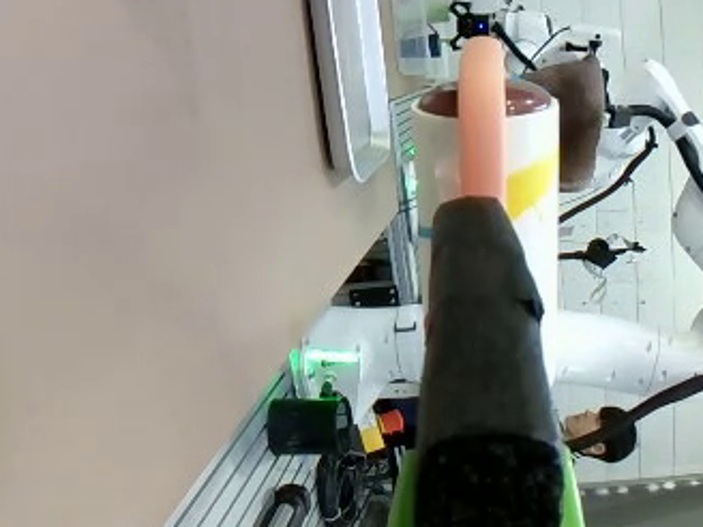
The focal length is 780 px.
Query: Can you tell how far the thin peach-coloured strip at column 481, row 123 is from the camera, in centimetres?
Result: The distance from the camera to the thin peach-coloured strip at column 481, row 123 comes out to 17.6cm.
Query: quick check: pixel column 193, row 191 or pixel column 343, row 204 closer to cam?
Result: Of pixel column 193, row 191 and pixel column 343, row 204, the lower depth value goes to pixel column 193, row 191.
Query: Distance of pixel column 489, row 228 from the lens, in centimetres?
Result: From the viewpoint of this photo, pixel column 489, row 228 is 14.2cm away.
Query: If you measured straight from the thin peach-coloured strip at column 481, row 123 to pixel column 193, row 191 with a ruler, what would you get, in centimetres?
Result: The segment joining the thin peach-coloured strip at column 481, row 123 and pixel column 193, row 191 has a length of 39.0cm.
